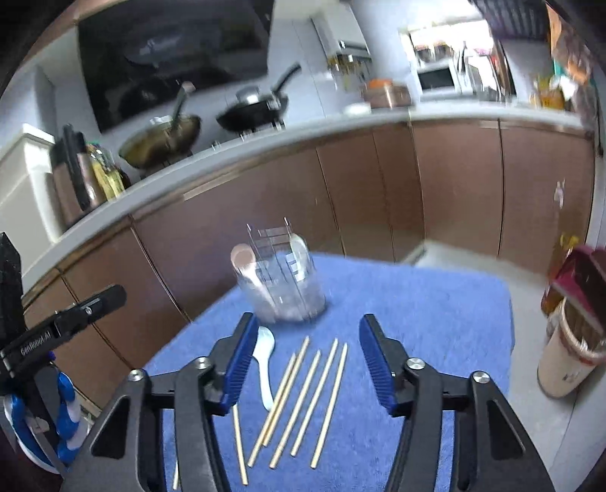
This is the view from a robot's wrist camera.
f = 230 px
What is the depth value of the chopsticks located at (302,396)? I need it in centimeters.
27.8 centimeters
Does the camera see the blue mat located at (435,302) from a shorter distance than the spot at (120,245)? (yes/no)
Yes
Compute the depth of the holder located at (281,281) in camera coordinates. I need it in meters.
0.381 meters
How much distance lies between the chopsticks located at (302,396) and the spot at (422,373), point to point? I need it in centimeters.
26.2 centimeters
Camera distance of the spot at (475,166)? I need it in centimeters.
76.2 centimeters
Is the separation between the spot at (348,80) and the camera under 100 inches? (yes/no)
Yes
